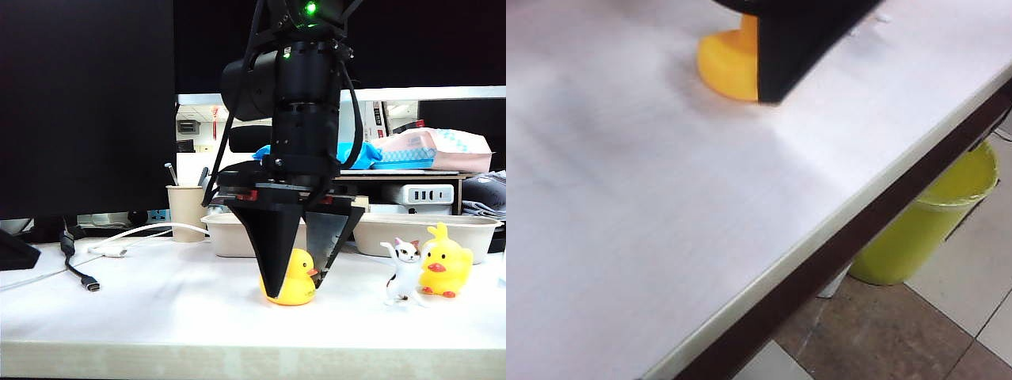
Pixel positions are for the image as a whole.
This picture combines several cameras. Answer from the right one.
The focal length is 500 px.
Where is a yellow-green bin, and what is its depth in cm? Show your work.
Location: (929, 217)
Endpoints: (867, 281), (996, 158)
Span in pixels = sqrt((996 - 867)^2 + (281 - 158)^2) = 178 px
Real span ≈ 32.9 cm
Depth = focal length * real span / span in pixels = 500 * 32.9 / 178 = 92.4 cm
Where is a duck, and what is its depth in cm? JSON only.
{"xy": [727, 64], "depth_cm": 24.3}
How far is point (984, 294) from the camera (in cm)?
103.3
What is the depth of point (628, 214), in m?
0.204
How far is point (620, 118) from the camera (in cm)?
23.9
